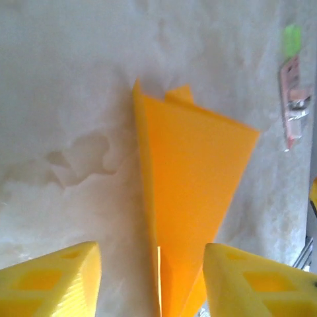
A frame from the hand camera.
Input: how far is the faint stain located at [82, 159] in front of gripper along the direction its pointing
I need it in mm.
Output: Along the tool axis, the faint stain located at [82, 159] sits beyond the tool tip by 61 millimeters.
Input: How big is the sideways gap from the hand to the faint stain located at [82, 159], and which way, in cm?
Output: The left/right gap between the gripper fingers and the faint stain located at [82, 159] measures 3.9 centimeters left.
